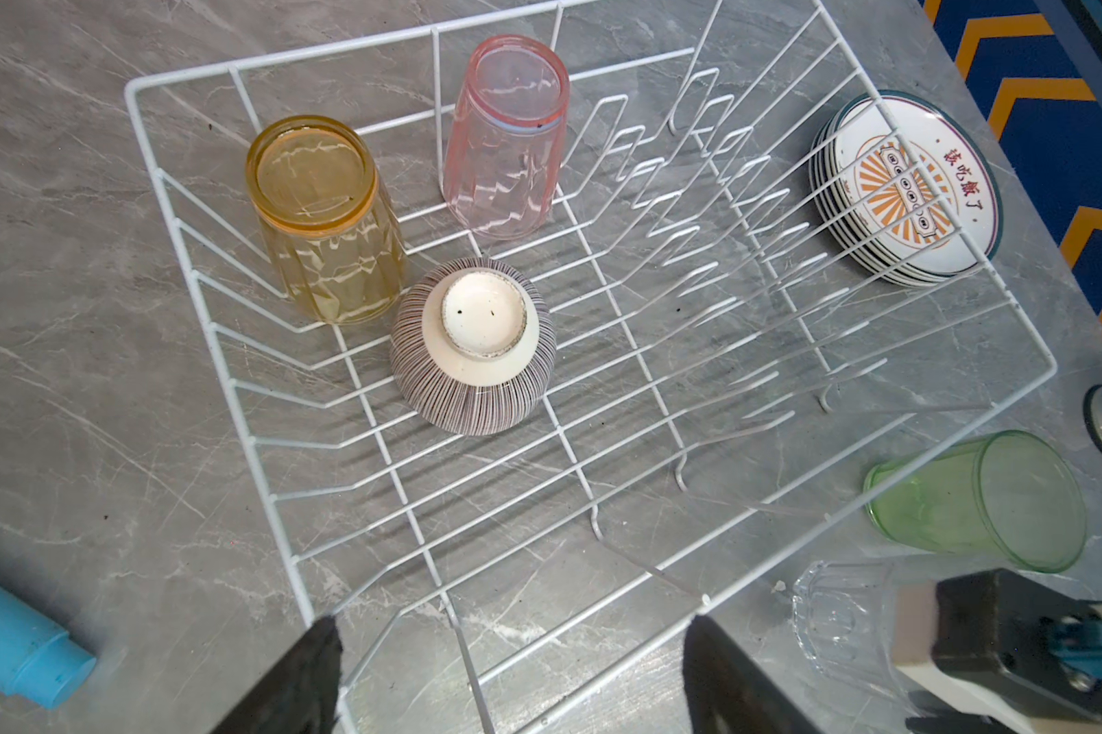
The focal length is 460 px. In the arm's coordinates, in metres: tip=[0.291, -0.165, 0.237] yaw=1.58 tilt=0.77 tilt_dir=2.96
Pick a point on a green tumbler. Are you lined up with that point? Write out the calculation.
Green tumbler: at (984, 502)
Where the gripper would land if lowered straight down: (446, 566)
Offset right in the image ≈ 0.327 m
Offset up in the image ≈ 0.036 m
Image right, in the arm's axes = (cos(yaw), sin(yaw)) = (cos(1.58), sin(1.58)) = (-0.009, 1.000)
Image up, in the arm's axes = (-sin(yaw), cos(yaw)) = (-1.000, -0.009)
Move = offset right * image right + offset up * image up = 0.327 * (-0.009, 1.000) + 0.036 * (-1.000, -0.009) = (-0.039, 0.327) m
Target = tip + move = (0.291, -0.165) + (-0.039, 0.327) = (0.252, 0.162) m
Distance to move = sqrt((-0.039)^2 + 0.327^2) = 0.329 m
Lined up (within 0.02 m)? 0.329 >= 0.02, so no
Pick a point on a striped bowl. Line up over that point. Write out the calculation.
Striped bowl: at (474, 349)
Where the gripper would land if lowered straight down: (446, 566)
Offset right in the image ≈ 0.007 m
Offset up in the image ≈ 0.113 m
Image right, in the arm's axes = (cos(yaw), sin(yaw)) = (cos(1.58), sin(1.58)) = (-0.009, 1.000)
Image up, in the arm's axes = (-sin(yaw), cos(yaw)) = (-1.000, -0.009)
Move = offset right * image right + offset up * image up = 0.007 * (-0.009, 1.000) + 0.113 * (-1.000, -0.009) = (-0.113, 0.006) m
Target = tip + move = (0.291, -0.165) + (-0.113, 0.006) = (0.178, -0.159) m
Distance to move = sqrt((-0.113)^2 + 0.006^2) = 0.113 m
Already lined up (within 0.02 m)? 0.113 >= 0.02, so no
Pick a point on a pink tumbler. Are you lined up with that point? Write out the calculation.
Pink tumbler: at (507, 135)
Where the gripper would land if lowered straight down: (446, 566)
Offset right in the image ≈ 0.019 m
Offset up in the image ≈ 0.224 m
Image right, in the arm's axes = (cos(yaw), sin(yaw)) = (cos(1.58), sin(1.58)) = (-0.009, 1.000)
Image up, in the arm's axes = (-sin(yaw), cos(yaw)) = (-1.000, -0.009)
Move = offset right * image right + offset up * image up = 0.019 * (-0.009, 1.000) + 0.224 * (-1.000, -0.009) = (-0.224, 0.017) m
Target = tip + move = (0.291, -0.165) + (-0.224, 0.017) = (0.067, -0.148) m
Distance to move = sqrt((-0.224)^2 + 0.017^2) = 0.225 m
Lined up (within 0.02 m)? 0.225 >= 0.02, so no
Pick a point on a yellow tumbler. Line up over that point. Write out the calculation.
Yellow tumbler: at (326, 221)
Where the gripper would land if lowered straight down: (446, 566)
Offset right in the image ≈ -0.072 m
Offset up in the image ≈ 0.158 m
Image right, in the arm's axes = (cos(yaw), sin(yaw)) = (cos(1.58), sin(1.58)) = (-0.009, 1.000)
Image up, in the arm's axes = (-sin(yaw), cos(yaw)) = (-1.000, -0.009)
Move = offset right * image right + offset up * image up = -0.072 * (-0.009, 1.000) + 0.158 * (-1.000, -0.009) = (-0.157, -0.073) m
Target = tip + move = (0.291, -0.165) + (-0.157, -0.073) = (0.134, -0.238) m
Distance to move = sqrt((-0.157)^2 + (-0.073)^2) = 0.173 m
Already lined up (within 0.02 m)? 0.173 >= 0.02, so no
